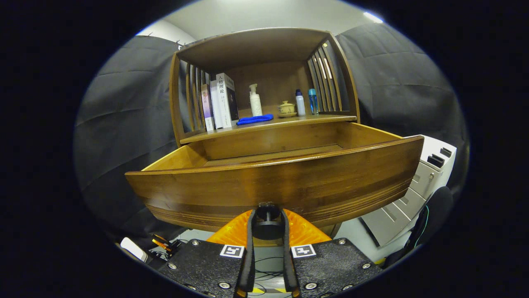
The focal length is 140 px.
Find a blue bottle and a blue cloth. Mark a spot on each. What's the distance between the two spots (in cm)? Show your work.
Blue bottle: at (313, 99), depth ≈ 53.9 cm
Blue cloth: at (267, 117), depth ≈ 51.3 cm
Gap across the image ≈ 23.5 cm
Depth gap = 53.9 - 51.3 = 2.6 cm
Straight-line distance = √(gap across the image² + depth gap²) = √(23.5² + 2.6²) = 23.6 cm
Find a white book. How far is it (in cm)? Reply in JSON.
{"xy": [217, 111], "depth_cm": 49.5}
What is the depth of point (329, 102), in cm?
47.5
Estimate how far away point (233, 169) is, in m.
0.135
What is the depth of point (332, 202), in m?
0.150
